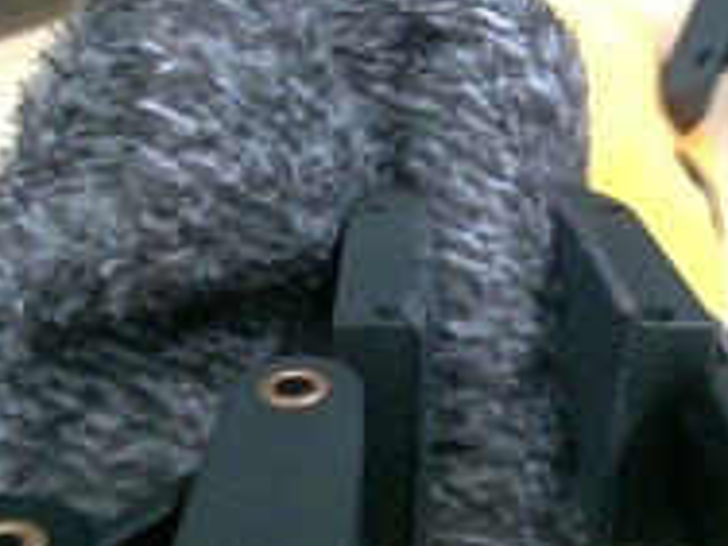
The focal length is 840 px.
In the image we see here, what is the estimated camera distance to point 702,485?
0.072 metres

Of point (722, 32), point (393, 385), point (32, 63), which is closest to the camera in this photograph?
point (393, 385)

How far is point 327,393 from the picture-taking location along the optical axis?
0.069 m

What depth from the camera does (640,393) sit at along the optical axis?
76 mm

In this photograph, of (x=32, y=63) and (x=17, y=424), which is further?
(x=32, y=63)

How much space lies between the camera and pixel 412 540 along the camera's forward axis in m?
0.081

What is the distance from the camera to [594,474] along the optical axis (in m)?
0.082

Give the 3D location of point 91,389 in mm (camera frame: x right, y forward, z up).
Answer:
(-28, 90, -12)

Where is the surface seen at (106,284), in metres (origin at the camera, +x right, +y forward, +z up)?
(-0.025, 0.085, -0.001)

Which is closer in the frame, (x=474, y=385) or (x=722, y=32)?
(x=474, y=385)

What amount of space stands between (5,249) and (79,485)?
25mm

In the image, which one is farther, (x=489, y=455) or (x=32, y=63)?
(x=32, y=63)

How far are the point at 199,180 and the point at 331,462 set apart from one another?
0.035 metres

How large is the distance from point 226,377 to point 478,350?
0.028 meters

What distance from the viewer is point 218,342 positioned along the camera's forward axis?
0.094 metres

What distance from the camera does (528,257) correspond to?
95 millimetres

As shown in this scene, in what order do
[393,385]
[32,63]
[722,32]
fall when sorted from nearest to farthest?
[393,385], [722,32], [32,63]

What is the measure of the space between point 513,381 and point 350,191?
2.8 centimetres

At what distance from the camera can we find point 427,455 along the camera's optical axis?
0.276 ft

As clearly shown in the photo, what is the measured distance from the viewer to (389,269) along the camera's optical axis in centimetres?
8.3

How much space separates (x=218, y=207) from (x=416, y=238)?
20 millimetres

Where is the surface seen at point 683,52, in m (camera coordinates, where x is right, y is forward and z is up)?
(0.062, 0.156, 0.043)

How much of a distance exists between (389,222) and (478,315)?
14 mm
